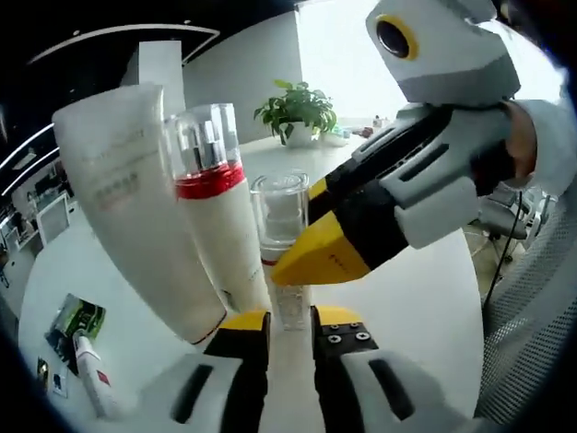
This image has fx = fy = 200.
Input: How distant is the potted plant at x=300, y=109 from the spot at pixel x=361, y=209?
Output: 85.8 cm
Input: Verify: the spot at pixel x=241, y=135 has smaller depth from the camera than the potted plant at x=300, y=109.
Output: no
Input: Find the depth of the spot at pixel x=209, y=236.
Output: 10.3 cm
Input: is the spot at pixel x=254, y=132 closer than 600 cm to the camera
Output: yes
